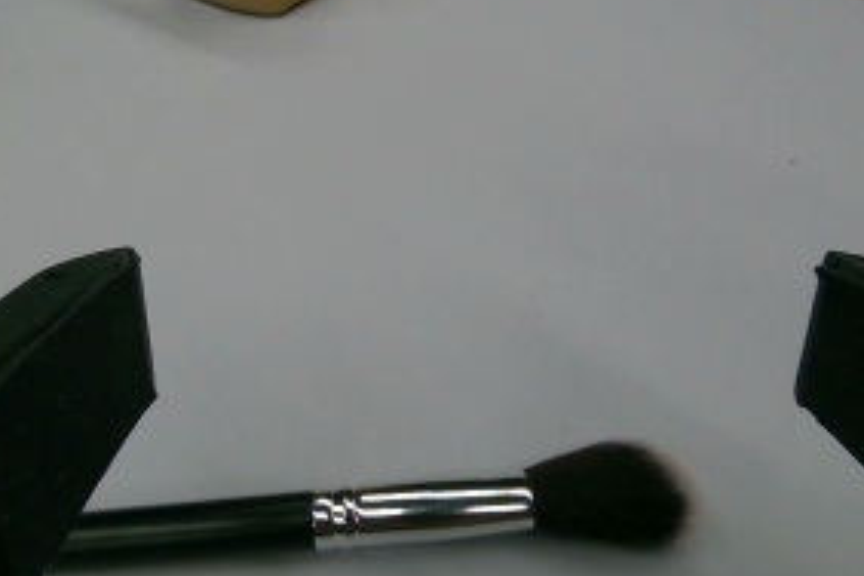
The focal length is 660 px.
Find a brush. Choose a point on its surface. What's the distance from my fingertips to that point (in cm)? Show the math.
Where the fingertips would meet: at (460, 267), depth ≈ 11.0 cm
Brush: at (602, 494), depth ≈ 13.8 cm
Ahead = object depth − fingertip depth = 13.8 − 11.0 = 2.8 cm
Right of the fingertips ≈ 3.2 cm
Down from the fingertips ≈ 4.9 cm
Distance = √(ahead² + right² + down²) = √(2.8² + 3.2² + 4.9²) = 6.5 cm
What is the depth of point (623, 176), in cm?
23.6
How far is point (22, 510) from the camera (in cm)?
6.2
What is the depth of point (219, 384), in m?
0.173
